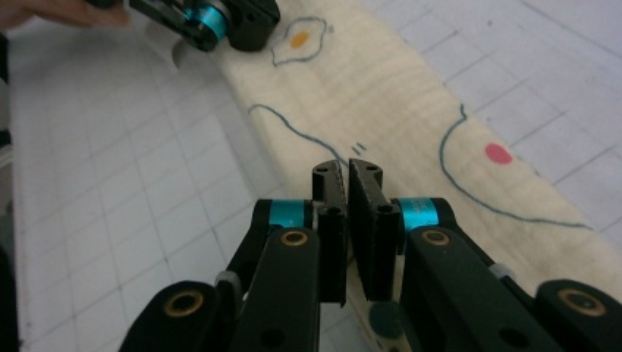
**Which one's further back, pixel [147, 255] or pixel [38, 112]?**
Pixel [38, 112]

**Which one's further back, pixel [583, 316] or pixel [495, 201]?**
Pixel [495, 201]

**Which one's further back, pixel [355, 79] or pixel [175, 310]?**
Pixel [355, 79]

